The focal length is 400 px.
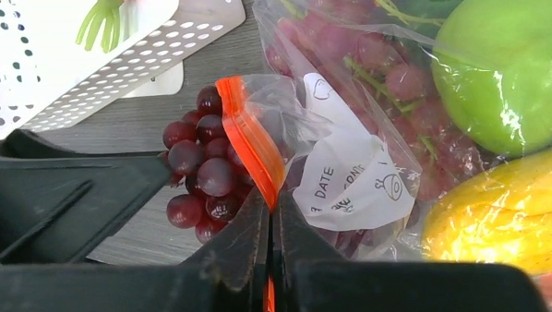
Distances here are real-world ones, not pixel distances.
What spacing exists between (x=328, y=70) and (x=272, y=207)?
8.9 centimetres

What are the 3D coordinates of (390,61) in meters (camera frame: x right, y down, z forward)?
(0.053, -0.044, 0.183)

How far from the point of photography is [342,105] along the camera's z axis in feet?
0.532

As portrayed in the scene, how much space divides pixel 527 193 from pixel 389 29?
0.299 ft

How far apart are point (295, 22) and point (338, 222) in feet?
0.369

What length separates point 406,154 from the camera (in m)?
0.178

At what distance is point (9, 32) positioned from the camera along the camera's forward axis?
42.4cm

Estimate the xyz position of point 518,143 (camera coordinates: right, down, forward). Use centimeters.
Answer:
(9.5, -0.5, 15.4)

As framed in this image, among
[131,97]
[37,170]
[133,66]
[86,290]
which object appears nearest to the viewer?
[86,290]

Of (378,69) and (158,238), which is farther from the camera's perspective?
(158,238)

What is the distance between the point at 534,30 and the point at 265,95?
10.4 centimetres

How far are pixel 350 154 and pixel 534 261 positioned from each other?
0.082 metres

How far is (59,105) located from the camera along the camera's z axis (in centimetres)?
33.7

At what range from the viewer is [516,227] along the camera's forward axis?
0.493 ft

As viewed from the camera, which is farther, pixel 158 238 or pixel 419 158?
pixel 158 238

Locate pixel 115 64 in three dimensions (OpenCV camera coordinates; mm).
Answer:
(-114, -65, 283)

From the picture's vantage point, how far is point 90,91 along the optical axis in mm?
335

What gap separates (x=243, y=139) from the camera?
128mm

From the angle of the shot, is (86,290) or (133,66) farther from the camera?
(133,66)

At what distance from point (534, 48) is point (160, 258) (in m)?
0.365

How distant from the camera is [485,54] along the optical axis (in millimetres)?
153

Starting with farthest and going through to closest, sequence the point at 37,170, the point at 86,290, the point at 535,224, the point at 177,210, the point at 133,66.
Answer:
1. the point at 133,66
2. the point at 177,210
3. the point at 37,170
4. the point at 535,224
5. the point at 86,290

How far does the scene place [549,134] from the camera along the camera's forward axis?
149 mm
